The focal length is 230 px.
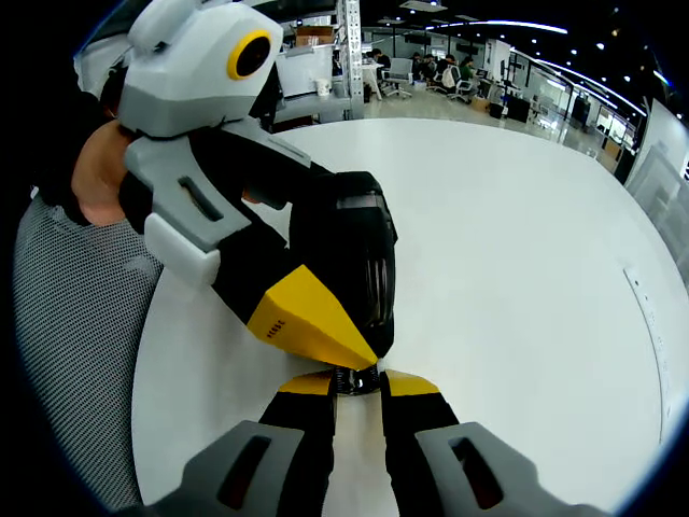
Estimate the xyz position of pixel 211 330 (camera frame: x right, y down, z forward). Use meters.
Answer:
(-0.111, 0.050, 0.149)

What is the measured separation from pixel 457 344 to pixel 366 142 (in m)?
0.315

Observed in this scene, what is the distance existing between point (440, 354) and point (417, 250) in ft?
0.285

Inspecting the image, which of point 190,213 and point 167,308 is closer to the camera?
point 190,213

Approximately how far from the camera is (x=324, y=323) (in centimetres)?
8.0

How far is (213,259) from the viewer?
69mm

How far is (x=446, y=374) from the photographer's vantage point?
0.398ft

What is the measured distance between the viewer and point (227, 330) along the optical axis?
0.149 m

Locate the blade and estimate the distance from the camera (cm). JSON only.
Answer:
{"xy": [355, 375], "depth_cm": 10.8}

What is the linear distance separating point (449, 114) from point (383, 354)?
3.531 m

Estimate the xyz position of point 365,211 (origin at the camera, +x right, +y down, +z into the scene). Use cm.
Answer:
(0.5, -2.2, 9.2)

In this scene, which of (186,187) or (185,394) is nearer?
(186,187)

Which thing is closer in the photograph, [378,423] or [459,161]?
[378,423]

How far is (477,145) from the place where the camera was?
31.8 cm

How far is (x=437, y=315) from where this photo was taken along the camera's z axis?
5.77 inches

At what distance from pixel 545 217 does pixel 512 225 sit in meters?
0.071

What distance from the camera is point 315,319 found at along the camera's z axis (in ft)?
0.256

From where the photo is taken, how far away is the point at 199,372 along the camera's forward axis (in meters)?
0.128
